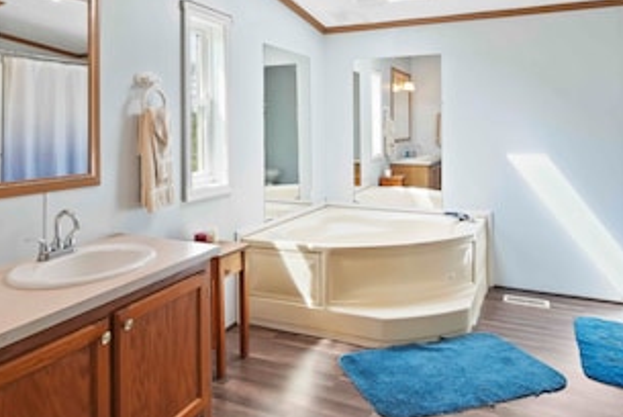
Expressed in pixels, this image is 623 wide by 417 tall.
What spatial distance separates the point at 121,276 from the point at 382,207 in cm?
304

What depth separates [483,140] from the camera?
4.04 m

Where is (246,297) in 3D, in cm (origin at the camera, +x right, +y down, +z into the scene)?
(-40, 50, 298)

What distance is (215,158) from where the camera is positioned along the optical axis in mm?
3147

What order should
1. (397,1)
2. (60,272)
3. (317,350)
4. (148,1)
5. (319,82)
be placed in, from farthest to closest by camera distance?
1. (319,82)
2. (397,1)
3. (317,350)
4. (148,1)
5. (60,272)

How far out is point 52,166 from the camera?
203 centimetres

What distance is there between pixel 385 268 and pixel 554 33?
238cm

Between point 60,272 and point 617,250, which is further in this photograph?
point 617,250

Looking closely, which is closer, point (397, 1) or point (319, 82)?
point (397, 1)

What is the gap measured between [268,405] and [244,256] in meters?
0.83

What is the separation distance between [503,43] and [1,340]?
154 inches

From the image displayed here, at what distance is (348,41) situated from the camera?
4366 mm

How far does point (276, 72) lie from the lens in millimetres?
4271

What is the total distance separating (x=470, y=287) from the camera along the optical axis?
3495 millimetres

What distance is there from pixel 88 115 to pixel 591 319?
11.6ft

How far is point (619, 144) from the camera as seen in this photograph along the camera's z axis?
3629mm

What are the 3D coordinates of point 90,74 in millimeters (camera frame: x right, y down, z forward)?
(-1030, -635, 2121)

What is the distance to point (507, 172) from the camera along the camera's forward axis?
401 centimetres

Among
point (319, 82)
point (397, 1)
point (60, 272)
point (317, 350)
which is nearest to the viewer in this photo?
point (60, 272)

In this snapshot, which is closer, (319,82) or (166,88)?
(166,88)

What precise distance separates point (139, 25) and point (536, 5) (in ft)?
10.2

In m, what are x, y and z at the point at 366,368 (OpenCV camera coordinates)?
(0.31, 0.87, 2.85)

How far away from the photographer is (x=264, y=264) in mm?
3377
